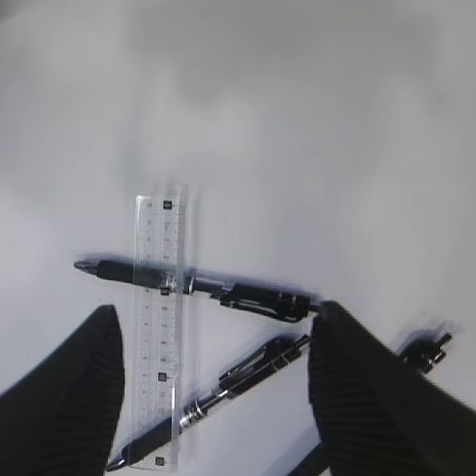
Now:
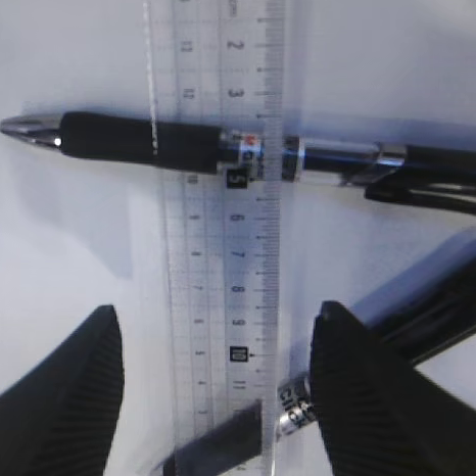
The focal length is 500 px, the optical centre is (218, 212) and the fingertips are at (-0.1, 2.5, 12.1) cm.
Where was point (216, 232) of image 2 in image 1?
[155, 314]
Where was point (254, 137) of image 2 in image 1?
[173, 275]
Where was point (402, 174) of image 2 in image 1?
[231, 294]
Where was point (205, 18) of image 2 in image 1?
[156, 229]
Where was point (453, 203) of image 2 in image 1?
[255, 309]
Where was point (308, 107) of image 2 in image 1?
[200, 265]
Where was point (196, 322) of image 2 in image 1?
[144, 358]
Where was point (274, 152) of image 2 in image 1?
[179, 281]
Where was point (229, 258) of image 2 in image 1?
[160, 327]
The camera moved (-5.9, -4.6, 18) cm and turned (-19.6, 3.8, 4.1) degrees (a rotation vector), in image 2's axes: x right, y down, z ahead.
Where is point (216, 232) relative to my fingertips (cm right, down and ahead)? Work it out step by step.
In image 1: (155, 314)
Lens distortion: small
Without the rotation = (155, 314) rotated by (19.6, -3.8, -4.1) degrees = (123, 147)
Shift in x = 123 - 216 = -93 px
Pixels from centre = 123 - 218 = -95 px
Depth = (focal length * move right - pixels from centre * move ahead) / shift = (500 * (-5.9) - (-95) * 18) / (-93) = (-2950 - (-1710)) / (-93) = -1240 / (-93) = 13.3 cm
Right of the camera = (x - centre x) * depth / focal length = (216 - 218) * 13.3 / 500 = -0.1 cm
Down from the camera = (y - centre y) * depth / focal length = (232 - 212) * 13.3 / 500 = 0.5 cm
From the fingertips = (right, down, depth) - fingertips = (-0.1, 0.5, 13.3) - (-0.1, 2.5, 12.1) = (0.0, -2.0, 1.2) cm
If I closed now, would that point be between the fingertips? no
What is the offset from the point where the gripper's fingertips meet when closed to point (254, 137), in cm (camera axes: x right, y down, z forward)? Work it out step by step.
In image 1: (173, 275)
Lens distortion: small
Without the rotation = (173, 275) rotated by (19.6, -3.8, -4.1) degrees = (137, 106)
Shift in x = 137 - 254 = -117 px
Pixels from centre = 137 - 218 = -81 px
Depth = (focal length * move right - pixels from centre * move ahead) / shift = (500 * (-5.9) - (-81) * 18) / (-117) = (-2950 - (-1458)) / (-117) = -1492 / (-117) = 12.8 cm
Right of the camera = (x - centre x) * depth / focal length = (254 - 218) * 12.8 / 500 = 0.9 cm
Down from the camera = (y - centre y) * depth / focal length = (137 - 212) * 12.8 / 500 = -1.9 cm
From the fingertips = (right, down, depth) - fingertips = (0.9, -1.9, 12.8) - (-0.1, 2.5, 12.1) = (1.0, -4.4, 0.7) cm
If I closed now, would that point be between the fingertips? no
